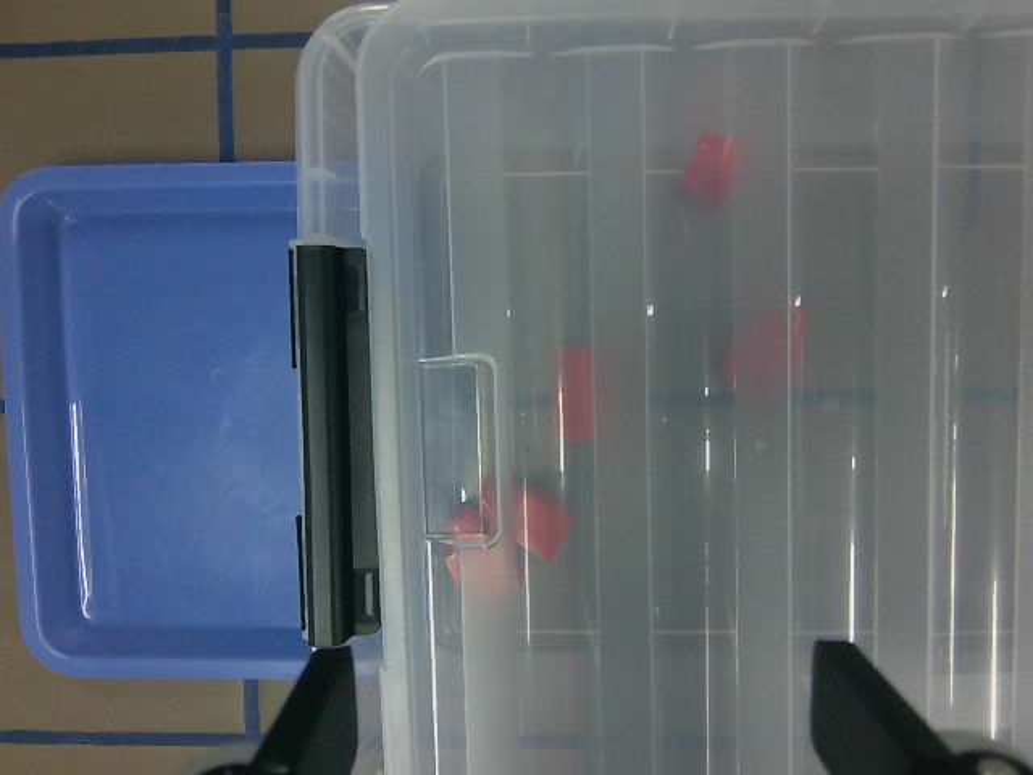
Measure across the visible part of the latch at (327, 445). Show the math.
Physical size ≈ 3.0 cm
Edge pixels: (303, 446), (372, 444)
Apparent size = sqrt((372 - 303)^2 + (446 - 444)^2) = 69 px
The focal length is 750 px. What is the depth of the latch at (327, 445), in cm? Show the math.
Depth = focal length * physical size / apparent size = 750 * 3.0 / 69 = 32.6 cm
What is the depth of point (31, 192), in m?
0.466
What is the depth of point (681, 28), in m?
0.310
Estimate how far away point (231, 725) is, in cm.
52.0
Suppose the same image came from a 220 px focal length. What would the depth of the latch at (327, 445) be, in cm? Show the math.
Depth = focal length * physical size / apparent size = 220 * 3.0 / 69 = 9.6 cm
